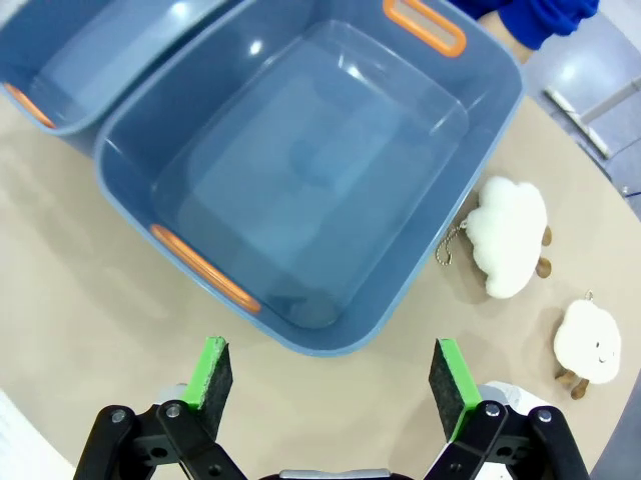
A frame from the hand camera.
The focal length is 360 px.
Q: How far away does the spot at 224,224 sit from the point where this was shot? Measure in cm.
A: 27.5 cm.
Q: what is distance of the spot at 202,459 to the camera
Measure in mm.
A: 73 mm.
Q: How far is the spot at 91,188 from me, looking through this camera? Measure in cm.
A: 27.4 cm.
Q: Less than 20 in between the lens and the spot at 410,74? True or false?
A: True.
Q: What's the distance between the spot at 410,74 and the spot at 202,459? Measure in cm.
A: 34.3 cm.
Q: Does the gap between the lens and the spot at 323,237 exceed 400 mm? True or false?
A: False.
